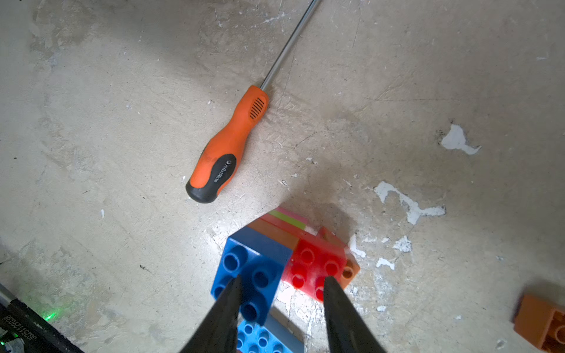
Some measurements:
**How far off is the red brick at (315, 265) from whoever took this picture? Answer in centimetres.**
12.9 cm

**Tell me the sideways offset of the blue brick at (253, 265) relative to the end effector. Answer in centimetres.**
1.4 cm to the left

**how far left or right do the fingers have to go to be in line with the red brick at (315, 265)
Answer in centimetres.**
2.1 cm to the right

